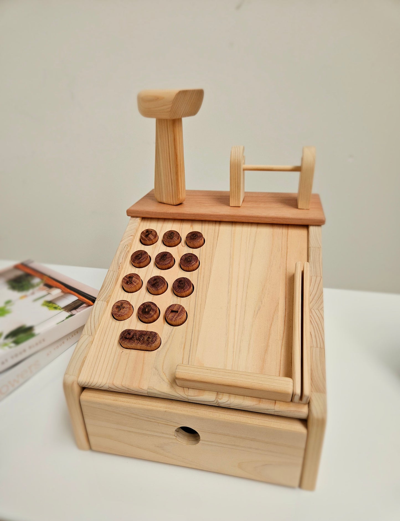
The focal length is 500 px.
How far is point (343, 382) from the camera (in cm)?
49.5
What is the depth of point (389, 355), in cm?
52.5
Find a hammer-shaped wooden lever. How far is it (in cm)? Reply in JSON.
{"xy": [170, 137], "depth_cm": 49.2}
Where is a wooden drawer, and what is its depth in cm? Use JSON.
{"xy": [196, 435], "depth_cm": 42.5}
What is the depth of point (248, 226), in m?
0.498
